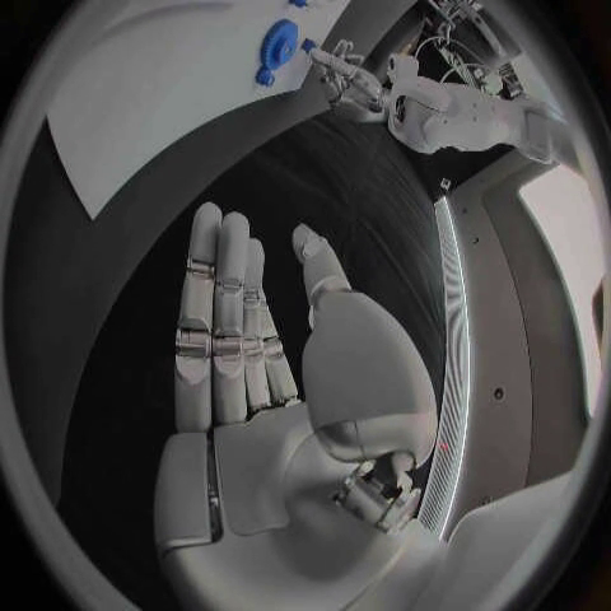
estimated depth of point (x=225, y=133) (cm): 20.3
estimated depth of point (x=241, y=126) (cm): 22.2
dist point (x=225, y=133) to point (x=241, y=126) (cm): 3.7
